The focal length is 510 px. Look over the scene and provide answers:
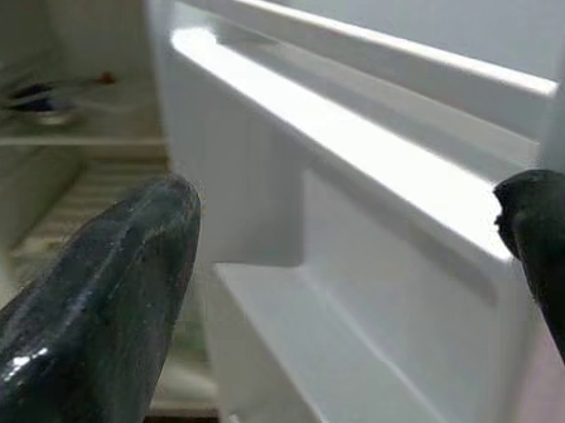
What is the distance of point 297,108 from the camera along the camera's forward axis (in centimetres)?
23.6

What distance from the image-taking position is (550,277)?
0.267 feet

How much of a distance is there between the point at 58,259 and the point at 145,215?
1.3 centimetres

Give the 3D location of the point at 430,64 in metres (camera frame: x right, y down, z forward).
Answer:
(0.042, -0.041, 0.138)

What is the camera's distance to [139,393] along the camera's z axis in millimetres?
77

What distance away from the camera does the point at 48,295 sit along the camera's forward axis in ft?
0.22

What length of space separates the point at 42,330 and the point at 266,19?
8.10 inches

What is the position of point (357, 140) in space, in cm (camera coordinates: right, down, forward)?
(3.0, -2.8, 19.6)

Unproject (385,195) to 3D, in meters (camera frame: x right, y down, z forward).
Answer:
(0.035, -0.005, 0.167)

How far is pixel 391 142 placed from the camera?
0.19 meters

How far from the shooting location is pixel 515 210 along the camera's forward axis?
0.309 ft

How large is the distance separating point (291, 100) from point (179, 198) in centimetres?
16.5

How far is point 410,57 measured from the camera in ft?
0.47

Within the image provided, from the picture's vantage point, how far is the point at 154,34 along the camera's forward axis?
0.40 m

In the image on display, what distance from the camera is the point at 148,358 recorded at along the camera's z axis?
0.08 meters
